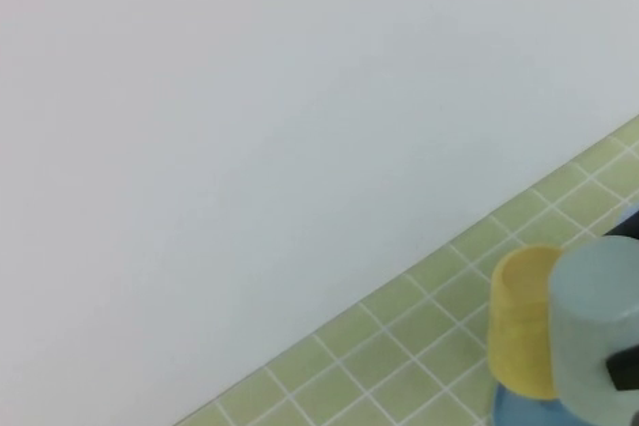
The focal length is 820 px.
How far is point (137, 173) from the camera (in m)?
0.468
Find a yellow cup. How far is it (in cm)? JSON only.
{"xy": [522, 319], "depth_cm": 49.1}
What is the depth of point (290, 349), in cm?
65.4
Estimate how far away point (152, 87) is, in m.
0.440
